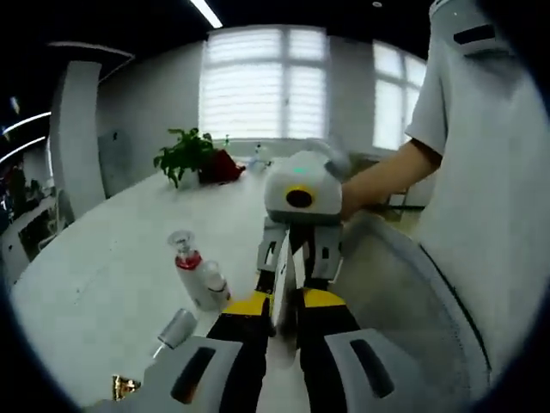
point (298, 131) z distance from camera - 234 centimetres
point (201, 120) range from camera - 223 centimetres
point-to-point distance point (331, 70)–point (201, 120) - 194 centimetres
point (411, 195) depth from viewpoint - 252 centimetres
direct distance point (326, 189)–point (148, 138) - 313 centimetres
